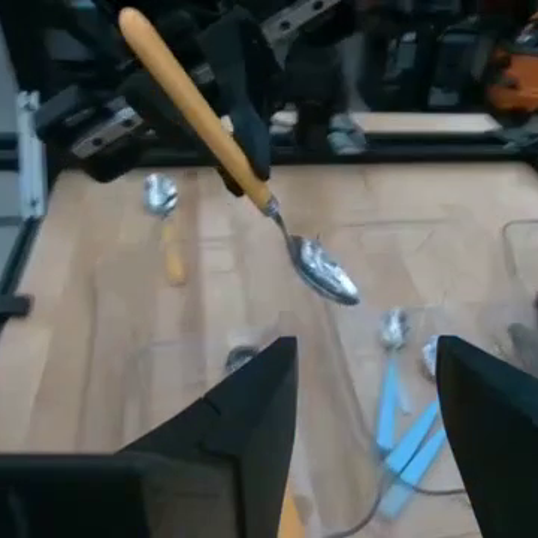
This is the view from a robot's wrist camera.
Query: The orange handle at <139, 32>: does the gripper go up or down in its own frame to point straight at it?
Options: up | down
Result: up
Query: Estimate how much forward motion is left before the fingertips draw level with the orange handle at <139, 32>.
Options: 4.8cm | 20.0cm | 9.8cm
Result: 9.8cm
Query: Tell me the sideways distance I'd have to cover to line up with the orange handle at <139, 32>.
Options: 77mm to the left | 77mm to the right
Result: 77mm to the left
